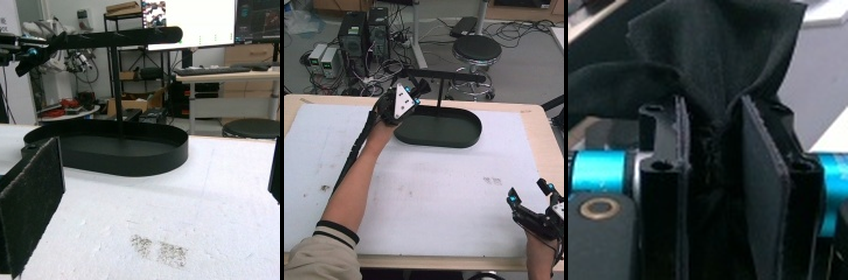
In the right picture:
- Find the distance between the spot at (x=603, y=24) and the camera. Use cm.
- 16.2 cm.
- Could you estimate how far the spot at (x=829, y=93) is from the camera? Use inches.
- 63.8 in.
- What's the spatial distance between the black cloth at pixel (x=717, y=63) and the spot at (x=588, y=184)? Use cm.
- 4.3 cm.
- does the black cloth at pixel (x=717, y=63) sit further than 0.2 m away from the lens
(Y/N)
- N.
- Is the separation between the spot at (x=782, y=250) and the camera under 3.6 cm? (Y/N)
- N.
